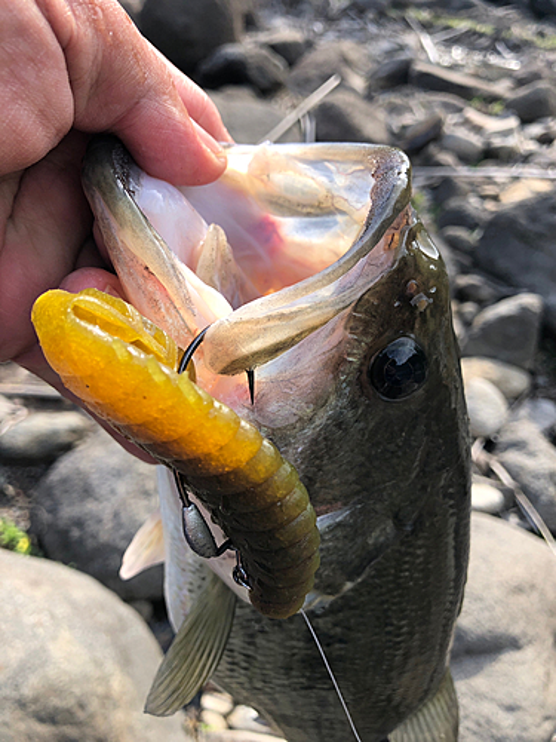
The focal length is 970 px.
What does the yellow soft plastic lure at pixel (187,438) measure across in centimeters? Answer: 1.8 centimetres.
How do the rock at pixel (97,512) and the yellow soft plastic lure at pixel (187,438) compare, which is closer to the camera? Answer: The yellow soft plastic lure.
If I drew a straight line from the rock at pixel (97,512) to the yellow soft plastic lure at pixel (187,438), how long would it be in centimeters? Answer: 34.7 centimetres.
